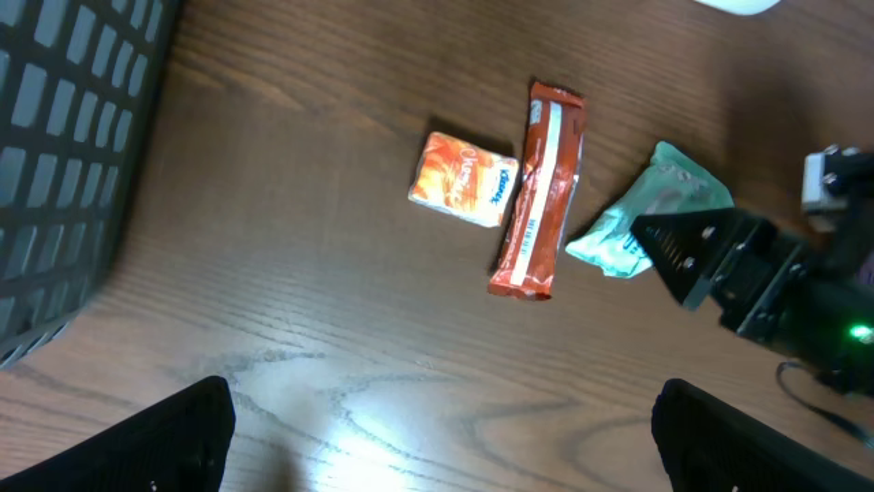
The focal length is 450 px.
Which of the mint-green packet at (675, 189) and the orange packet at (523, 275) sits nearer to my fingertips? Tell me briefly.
The answer is the orange packet.
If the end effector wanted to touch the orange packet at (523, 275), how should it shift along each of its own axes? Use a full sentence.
Move 65 mm to the right, 101 mm down and 233 mm forward.
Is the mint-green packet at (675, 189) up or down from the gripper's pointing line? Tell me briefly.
The gripper should go down.
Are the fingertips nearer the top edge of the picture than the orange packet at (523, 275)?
No.
